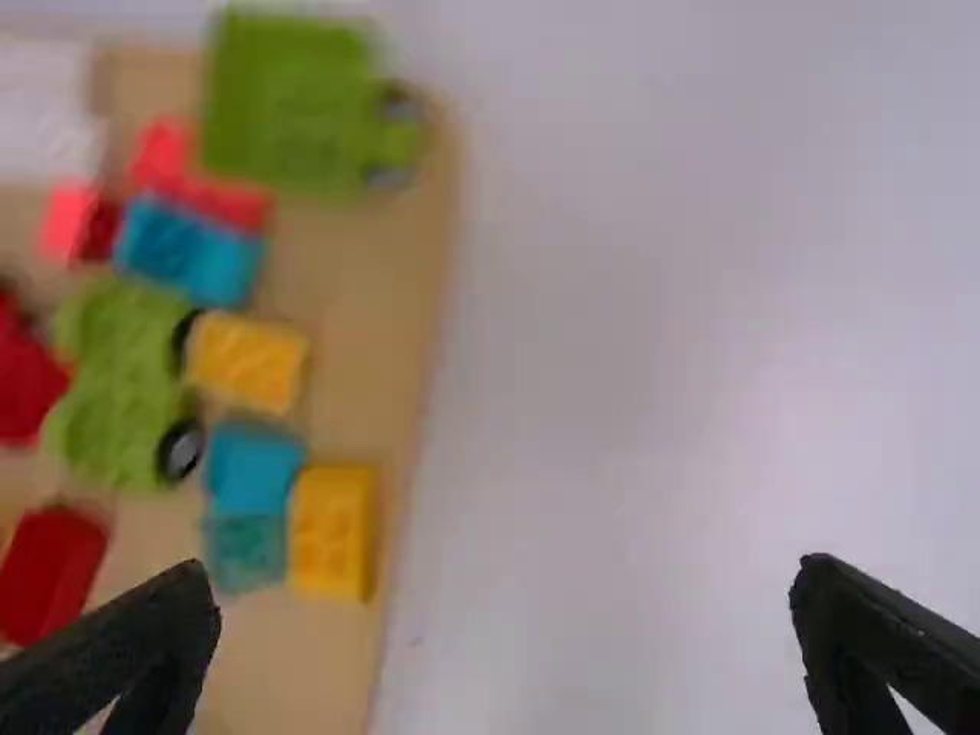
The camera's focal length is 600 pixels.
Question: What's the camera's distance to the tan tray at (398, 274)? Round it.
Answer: around 26 centimeters

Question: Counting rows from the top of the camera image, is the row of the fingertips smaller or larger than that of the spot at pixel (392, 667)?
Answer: smaller

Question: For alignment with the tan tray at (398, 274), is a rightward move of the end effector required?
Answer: no

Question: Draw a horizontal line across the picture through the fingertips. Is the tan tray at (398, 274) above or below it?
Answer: above

